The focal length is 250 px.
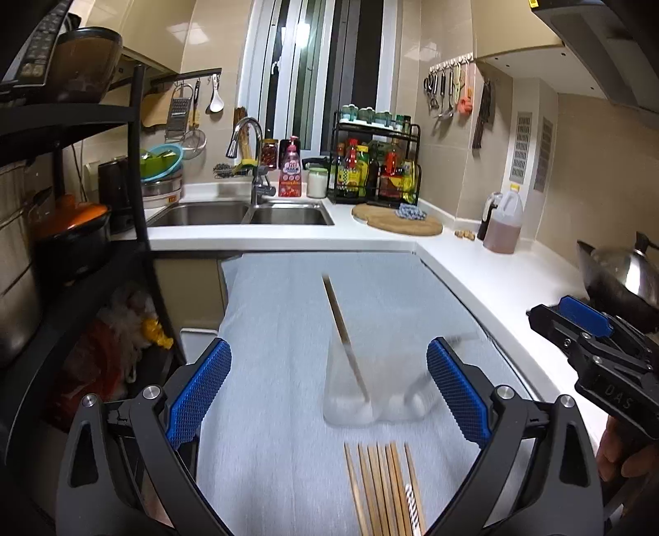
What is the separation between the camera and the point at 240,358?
355 millimetres

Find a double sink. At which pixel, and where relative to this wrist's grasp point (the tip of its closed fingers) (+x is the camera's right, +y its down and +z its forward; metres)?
[247, 215], offset (-0.315, -0.239, 0.787)

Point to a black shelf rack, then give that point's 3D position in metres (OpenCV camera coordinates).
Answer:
(133, 159), at (-0.505, -0.279, 0.458)

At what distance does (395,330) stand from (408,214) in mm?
576

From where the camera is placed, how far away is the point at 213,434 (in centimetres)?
23.7

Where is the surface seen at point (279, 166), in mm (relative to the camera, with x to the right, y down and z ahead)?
(-242, -483, 1122)

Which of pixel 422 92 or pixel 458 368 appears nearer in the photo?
pixel 458 368

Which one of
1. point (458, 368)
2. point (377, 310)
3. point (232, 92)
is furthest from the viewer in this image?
point (232, 92)

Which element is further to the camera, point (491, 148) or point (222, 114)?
point (222, 114)

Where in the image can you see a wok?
[618,276]

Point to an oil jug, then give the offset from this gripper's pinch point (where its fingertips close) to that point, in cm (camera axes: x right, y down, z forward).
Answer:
(503,223), offset (57.8, -18.6, 56.6)

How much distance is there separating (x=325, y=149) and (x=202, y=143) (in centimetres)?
61.8

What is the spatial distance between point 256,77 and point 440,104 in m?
0.89

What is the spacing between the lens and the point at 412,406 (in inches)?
11.20

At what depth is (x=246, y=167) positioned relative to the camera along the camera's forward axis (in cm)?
91.3

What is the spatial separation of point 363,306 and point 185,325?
635mm

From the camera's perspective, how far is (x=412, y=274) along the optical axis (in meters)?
0.64

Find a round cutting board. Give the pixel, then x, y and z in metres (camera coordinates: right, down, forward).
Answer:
[398, 221], at (0.236, -0.165, 0.854)

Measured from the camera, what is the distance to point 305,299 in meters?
0.51

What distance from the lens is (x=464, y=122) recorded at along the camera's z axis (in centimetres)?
72.5

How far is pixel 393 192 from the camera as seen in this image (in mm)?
1081

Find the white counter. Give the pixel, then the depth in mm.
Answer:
(486, 272), 591 mm

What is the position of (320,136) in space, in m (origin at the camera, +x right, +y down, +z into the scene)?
(-0.049, -0.668, 1.159)
